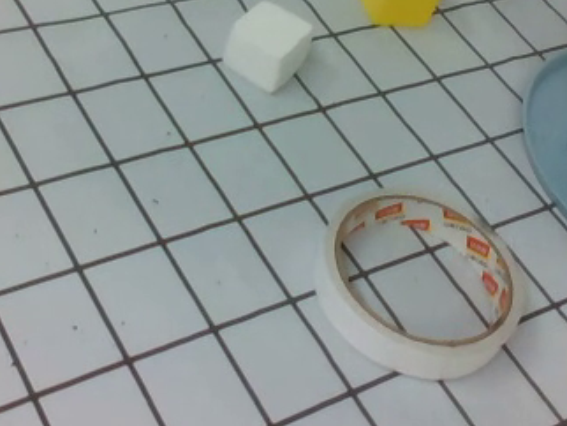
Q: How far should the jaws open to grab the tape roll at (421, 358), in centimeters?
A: 8.5 cm
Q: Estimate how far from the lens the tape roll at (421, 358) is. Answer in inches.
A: 16.9 in
